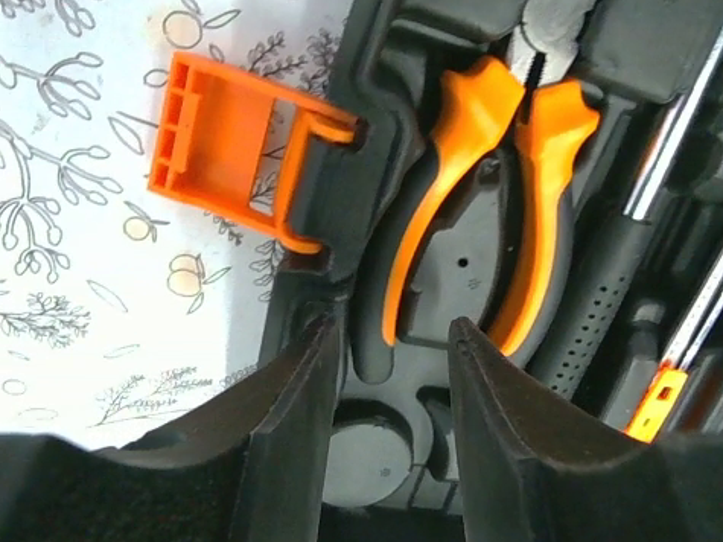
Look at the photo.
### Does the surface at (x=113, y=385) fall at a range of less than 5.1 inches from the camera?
No

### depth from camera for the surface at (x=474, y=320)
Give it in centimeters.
16.8 centimeters, roughly.

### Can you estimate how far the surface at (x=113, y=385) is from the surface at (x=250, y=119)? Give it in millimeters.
Roughly 94 millimeters.

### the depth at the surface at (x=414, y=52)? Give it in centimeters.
Somewhere near 13.2 centimeters.

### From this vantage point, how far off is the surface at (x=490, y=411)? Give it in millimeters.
Roughly 87 millimeters from the viewpoint.

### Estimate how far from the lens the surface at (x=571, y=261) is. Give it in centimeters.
Its depth is about 16.6 centimeters.

